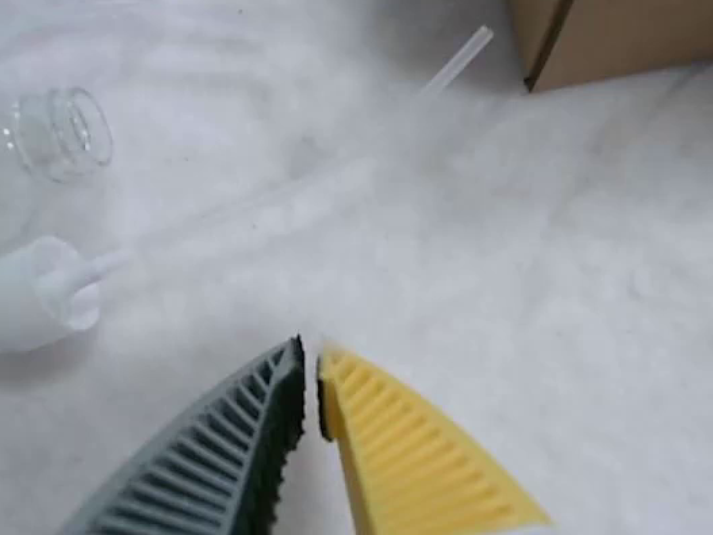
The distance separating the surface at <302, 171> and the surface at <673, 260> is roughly 99 mm.
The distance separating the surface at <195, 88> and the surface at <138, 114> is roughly 18 mm.
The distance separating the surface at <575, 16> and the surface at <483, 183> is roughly 48 mm.
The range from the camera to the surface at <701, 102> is 162 mm.
